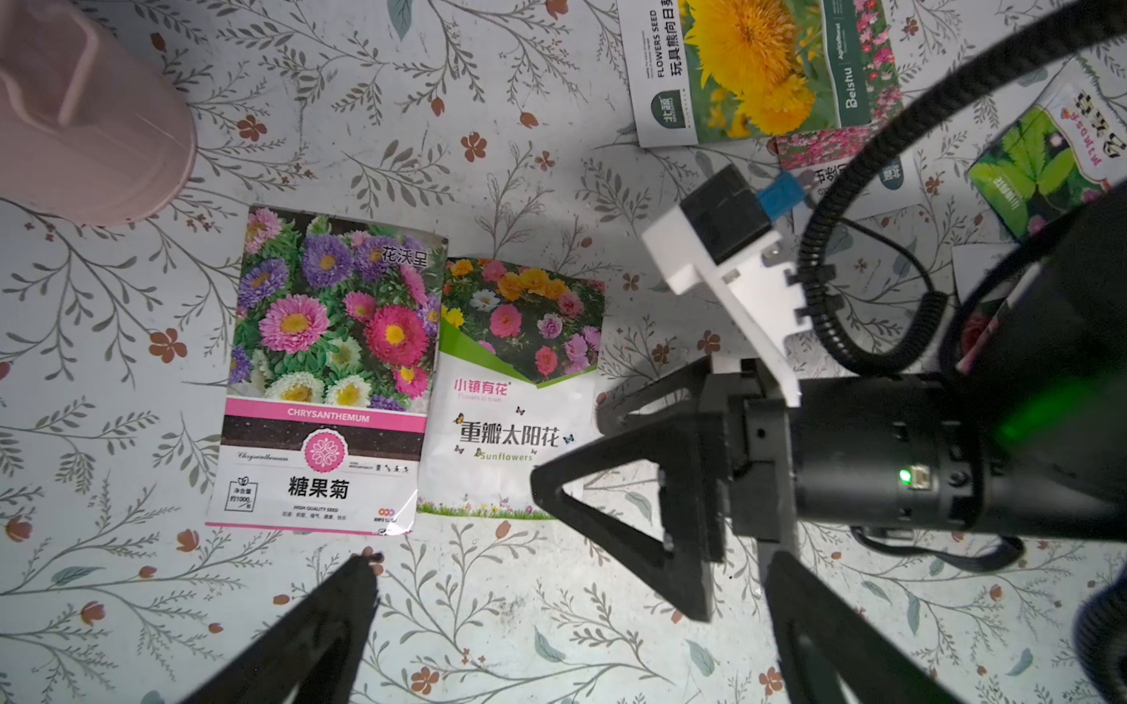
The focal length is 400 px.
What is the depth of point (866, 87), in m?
0.295
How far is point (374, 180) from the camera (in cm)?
24.2
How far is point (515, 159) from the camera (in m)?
0.255
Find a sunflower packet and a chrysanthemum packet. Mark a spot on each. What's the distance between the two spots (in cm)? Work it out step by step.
Sunflower packet: at (737, 69), depth ≈ 27.9 cm
Chrysanthemum packet: at (334, 341), depth ≈ 23.8 cm
Difference across the image ≈ 31.7 cm
Depth difference = 27.9 - 23.8 = 4.1 cm
Total distance = √(difference across the image² + depth difference²) = √(31.7² + 4.1²) = 32.0 cm
